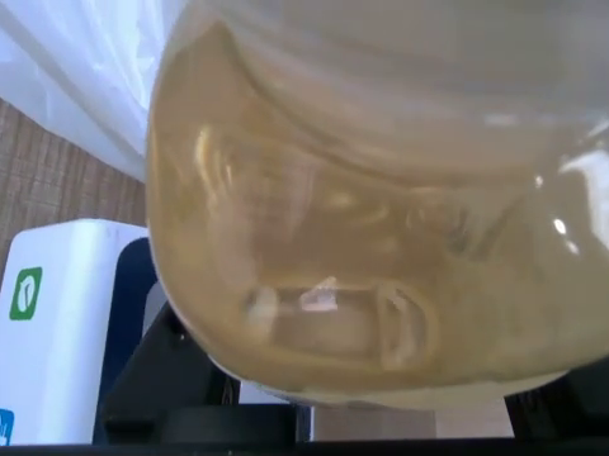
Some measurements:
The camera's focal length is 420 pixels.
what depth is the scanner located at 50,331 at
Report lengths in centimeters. 13.9 centimeters, roughly.
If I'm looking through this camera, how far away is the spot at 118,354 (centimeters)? Maybe 14.2 centimeters.
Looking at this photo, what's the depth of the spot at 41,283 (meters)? Around 0.149 meters.
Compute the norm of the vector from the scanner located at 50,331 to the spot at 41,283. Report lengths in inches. It's about 0.8 inches.
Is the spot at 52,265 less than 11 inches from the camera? Yes
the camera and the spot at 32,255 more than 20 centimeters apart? No
